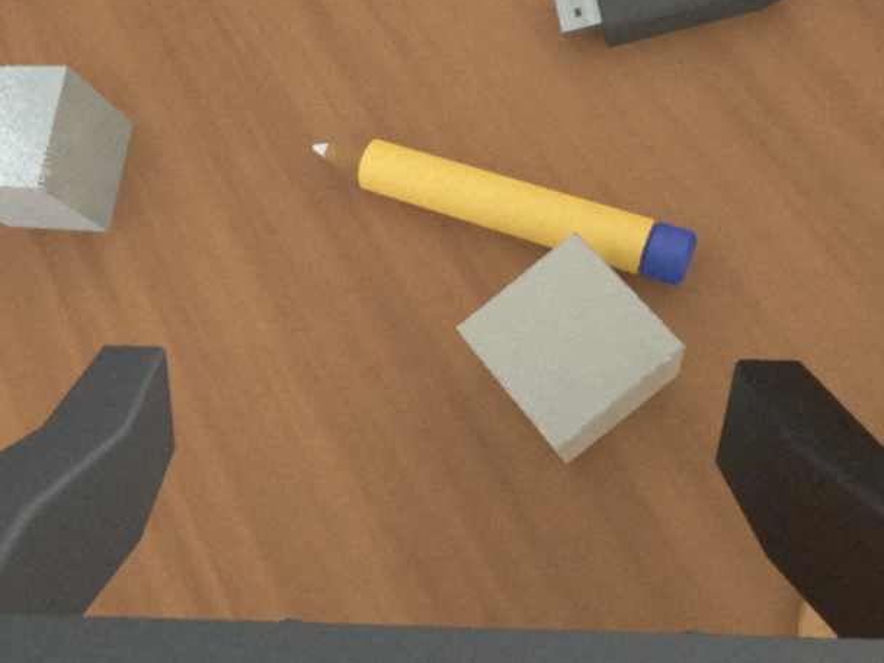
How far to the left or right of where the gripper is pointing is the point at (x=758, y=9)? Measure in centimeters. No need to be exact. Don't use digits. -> Right: seven centimetres
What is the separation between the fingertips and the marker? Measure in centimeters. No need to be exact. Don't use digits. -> Six centimetres
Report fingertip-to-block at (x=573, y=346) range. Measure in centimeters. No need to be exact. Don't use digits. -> Three centimetres
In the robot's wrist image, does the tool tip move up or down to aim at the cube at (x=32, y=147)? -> Up
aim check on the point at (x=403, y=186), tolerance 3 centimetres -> Yes
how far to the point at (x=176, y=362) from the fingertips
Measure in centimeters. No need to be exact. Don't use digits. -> Nine centimetres
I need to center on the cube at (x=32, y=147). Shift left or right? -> Left
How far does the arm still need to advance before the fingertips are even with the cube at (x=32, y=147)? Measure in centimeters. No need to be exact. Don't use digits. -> Seven centimetres
